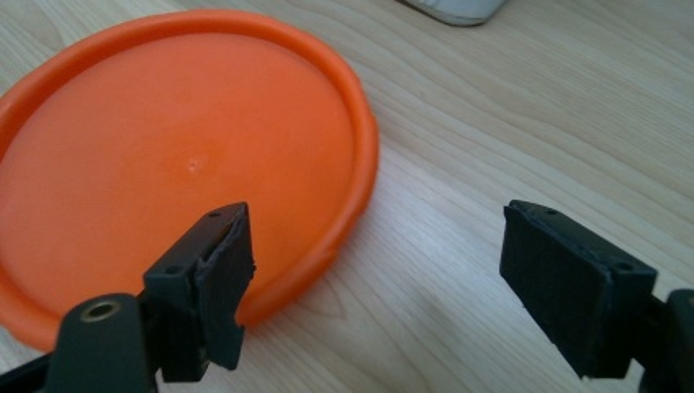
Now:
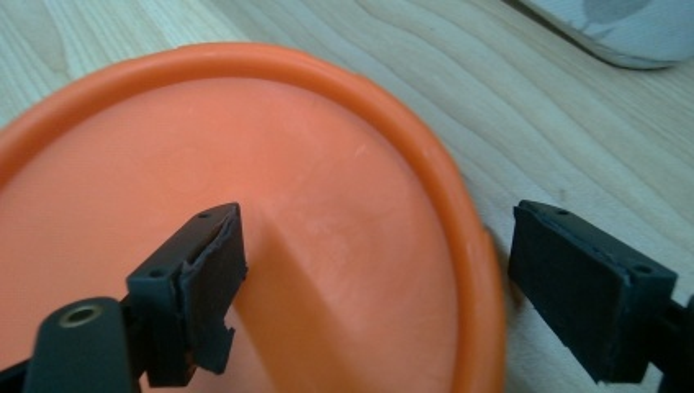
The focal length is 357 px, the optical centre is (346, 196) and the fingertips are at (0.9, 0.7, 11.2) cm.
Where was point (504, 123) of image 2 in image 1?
[385, 60]
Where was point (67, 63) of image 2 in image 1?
[64, 44]
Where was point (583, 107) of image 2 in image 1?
[433, 48]
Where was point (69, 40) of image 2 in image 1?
[64, 29]
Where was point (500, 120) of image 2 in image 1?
[381, 58]
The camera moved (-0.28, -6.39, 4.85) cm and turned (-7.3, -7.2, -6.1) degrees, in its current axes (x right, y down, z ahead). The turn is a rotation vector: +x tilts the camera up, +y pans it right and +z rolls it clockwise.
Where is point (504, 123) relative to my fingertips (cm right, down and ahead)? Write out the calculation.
Match in image 1: (385, 60)
Lens distortion: small
Without the rotation = (385, 60) rotated by (7.3, 7.2, 6.1) degrees = (453, 9)
Disparity in y = 9 - 123 = -114 px
Pixels from centre = 9 - 196 = -187 px
Depth = (focal length * move down - pixels from centre * move ahead) / disparity = (357 * (-6.39) - (-187) * 4.85) / (-114) = (-2281.23 - (-906.95)) / (-114) = -1374.28 / (-114) = 12.1 cm
Right of the camera = (x - centre x) * depth / focal length = (504 - 346) * 12.1 / 357 = 5.4 cm
Down from the camera = (y - centre y) * depth / focal length = (123 - 196) * 12.1 / 357 = -2.5 cm
From the fingertips = (right, down, depth) - fingertips = (5.4, -2.5, 12.1) - (0.9, 0.7, 11.2) = (4.5, -3.2, 0.9) cm
Between the fingers? no
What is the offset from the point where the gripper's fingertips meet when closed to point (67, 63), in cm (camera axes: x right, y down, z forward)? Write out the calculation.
Match in image 1: (64, 44)
Lens distortion: small
Without the rotation = (64, 44) rotated by (7.3, 7.2, 6.1) degrees = (134, -24)
Disparity in y = -24 - 63 = -87 px
Pixels from centre = -24 - 196 = -220 px
Depth = (focal length * move down - pixels from centre * move ahead) / disparity = (357 * (-6.39) - (-220) * 4.85) / (-87) = (-2281.23 - (-1067)) / (-87) = -1214.23 / (-87) = 14.0 cm
Right of the camera = (x - centre x) * depth / focal length = (67 - 346) * 14.0 / 357 = -10.9 cm
Down from the camera = (y - centre y) * depth / focal length = (63 - 196) * 14.0 / 357 = -5.2 cm
From the fingertips = (right, down, depth) - fingertips = (-10.9, -5.2, 14.0) - (0.9, 0.7, 11.2) = (-11.8, -5.9, 2.8) cm
Between the fingers? no
